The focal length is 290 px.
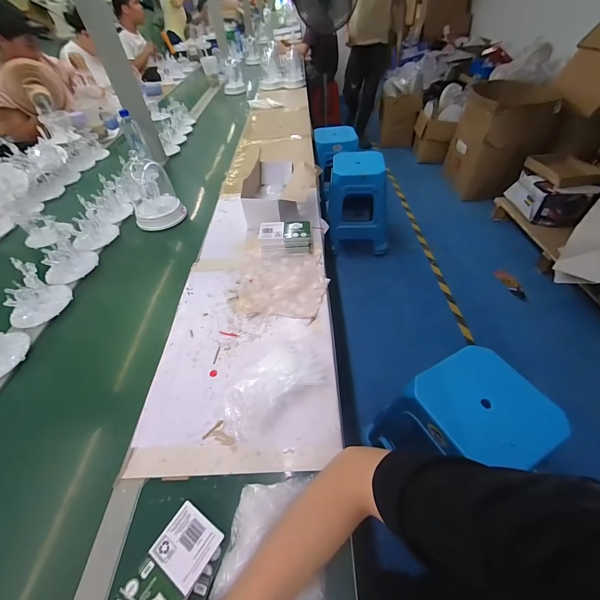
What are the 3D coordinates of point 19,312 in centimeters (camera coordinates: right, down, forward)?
(-63.0, 2.9, 64.9)

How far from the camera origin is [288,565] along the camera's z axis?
1.018ft

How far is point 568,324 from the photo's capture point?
1.526 meters

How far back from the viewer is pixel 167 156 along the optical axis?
1258mm

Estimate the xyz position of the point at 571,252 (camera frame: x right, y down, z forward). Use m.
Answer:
(1.263, -0.222, 1.341)

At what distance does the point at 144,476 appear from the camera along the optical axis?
426 millimetres

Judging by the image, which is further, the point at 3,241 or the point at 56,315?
the point at 3,241

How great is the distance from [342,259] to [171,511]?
1867mm

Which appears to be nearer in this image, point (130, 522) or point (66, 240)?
point (130, 522)

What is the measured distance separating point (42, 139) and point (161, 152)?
1.419 ft

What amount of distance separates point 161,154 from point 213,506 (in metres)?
1.313

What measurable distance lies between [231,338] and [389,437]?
2.202ft

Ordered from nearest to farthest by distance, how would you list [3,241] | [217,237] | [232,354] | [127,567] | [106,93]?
[127,567] → [232,354] → [217,237] → [3,241] → [106,93]

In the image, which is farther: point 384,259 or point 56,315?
point 384,259

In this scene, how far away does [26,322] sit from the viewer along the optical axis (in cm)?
64.6

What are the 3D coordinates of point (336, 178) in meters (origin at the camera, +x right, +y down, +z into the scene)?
(0.203, -0.680, 1.611)

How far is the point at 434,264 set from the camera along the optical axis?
5.923 feet

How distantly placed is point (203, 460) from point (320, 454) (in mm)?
178

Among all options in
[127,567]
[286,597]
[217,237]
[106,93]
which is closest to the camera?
[286,597]

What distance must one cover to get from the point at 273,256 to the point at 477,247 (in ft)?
6.632

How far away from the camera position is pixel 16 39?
130.6cm

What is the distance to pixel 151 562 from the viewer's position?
348 millimetres

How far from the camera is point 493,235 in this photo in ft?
6.849
